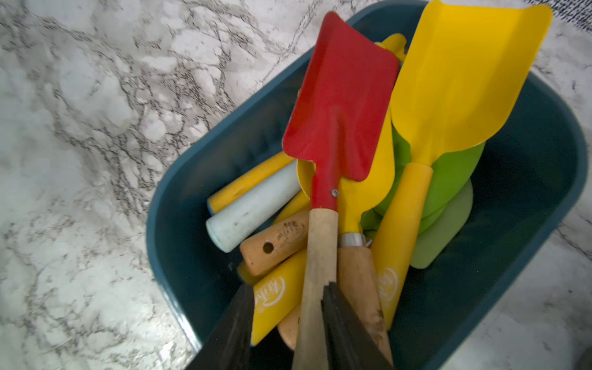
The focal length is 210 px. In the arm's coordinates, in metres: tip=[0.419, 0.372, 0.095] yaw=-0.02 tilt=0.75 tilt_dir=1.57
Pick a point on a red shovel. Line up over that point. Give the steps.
Red shovel: pixel (331, 134)
Where the gripper would land: (290, 284)
Gap right in the picture ≈ 0.024 m
Gap up in the picture ≈ 0.080 m
Picture right, in the arm's axes = (cos(yaw), sin(yaw)) = (cos(-0.02), sin(-0.02)) = (1.000, -0.020)
Picture up, in the arm's axes = (-sin(yaw), cos(yaw)) = (0.020, 1.000)
Move = gap right * picture right + gap up * picture up = 0.024 * (1.000, -0.020) + 0.080 * (0.020, 1.000) = (0.026, 0.080) m
Target = tip + move = (0.419, 0.372) + (0.026, 0.080) = (0.445, 0.452) m
Length of the move = sqrt(0.026^2 + 0.080^2) = 0.084 m
Lined up before the move (within 0.02 m)? 0.084 >= 0.02, so no
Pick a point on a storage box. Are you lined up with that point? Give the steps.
Storage box: pixel (529, 176)
Where the gripper would land: (290, 284)
Gap right in the picture ≈ 0.161 m
Gap up in the picture ≈ 0.064 m
Picture right, in the arm's axes = (cos(yaw), sin(yaw)) = (cos(-0.02), sin(-0.02)) = (1.000, -0.020)
Picture up, in the arm's axes = (-sin(yaw), cos(yaw)) = (0.020, 1.000)
Move = gap right * picture right + gap up * picture up = 0.161 * (1.000, -0.020) + 0.064 * (0.020, 1.000) = (0.162, 0.061) m
Target = tip + move = (0.419, 0.372) + (0.162, 0.061) = (0.581, 0.433) m
Length of the move = sqrt(0.162^2 + 0.061^2) = 0.173 m
Lined up (within 0.02 m)? 0.173 >= 0.02, so no
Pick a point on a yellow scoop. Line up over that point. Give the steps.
Yellow scoop: pixel (469, 59)
Where the gripper would land: (290, 284)
Gap right in the picture ≈ 0.118 m
Gap up in the picture ≈ 0.132 m
Picture right, in the arm's axes = (cos(yaw), sin(yaw)) = (cos(-0.02), sin(-0.02)) = (1.000, -0.020)
Picture up, in the arm's axes = (-sin(yaw), cos(yaw)) = (0.020, 1.000)
Move = gap right * picture right + gap up * picture up = 0.118 * (1.000, -0.020) + 0.132 * (0.020, 1.000) = (0.121, 0.130) m
Target = tip + move = (0.419, 0.372) + (0.121, 0.130) = (0.540, 0.502) m
Length of the move = sqrt(0.121^2 + 0.130^2) = 0.178 m
Lined up before the move (within 0.02 m)? 0.178 >= 0.02, so no
